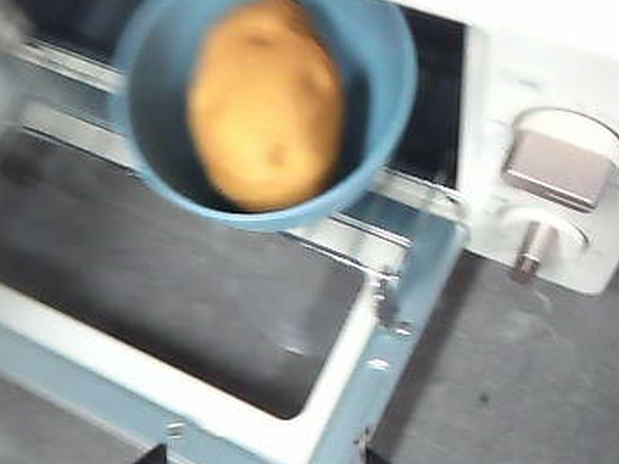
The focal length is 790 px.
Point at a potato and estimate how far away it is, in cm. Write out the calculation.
Position in the image: (265, 91)
Endpoints: (228, 16), (304, 199)
Size in pixels = sqrt((304 - 228)**2 + (199 - 16)**2) = 198 px
True size ~ 8.2 cm
Distance = focal length * true size / size in pixels = 790 * 8.2 / 198 = 32.7 cm
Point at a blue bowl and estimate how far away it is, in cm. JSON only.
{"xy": [365, 34], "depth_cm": 31.9}
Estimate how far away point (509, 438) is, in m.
0.386
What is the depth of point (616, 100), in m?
0.232
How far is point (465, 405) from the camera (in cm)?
39.5
